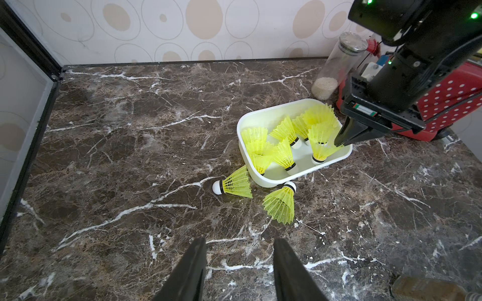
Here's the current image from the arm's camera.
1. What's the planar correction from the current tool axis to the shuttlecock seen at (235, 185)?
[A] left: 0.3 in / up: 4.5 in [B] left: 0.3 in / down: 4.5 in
B
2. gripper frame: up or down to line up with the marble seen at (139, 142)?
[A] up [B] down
B
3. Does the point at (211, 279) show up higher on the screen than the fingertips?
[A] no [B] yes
A
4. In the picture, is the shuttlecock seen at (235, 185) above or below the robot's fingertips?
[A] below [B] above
B
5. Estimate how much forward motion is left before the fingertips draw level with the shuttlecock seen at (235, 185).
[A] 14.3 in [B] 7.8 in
B
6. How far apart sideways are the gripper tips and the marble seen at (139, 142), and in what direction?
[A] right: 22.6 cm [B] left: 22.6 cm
B
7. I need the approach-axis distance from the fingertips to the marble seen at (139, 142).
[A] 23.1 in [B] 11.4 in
B
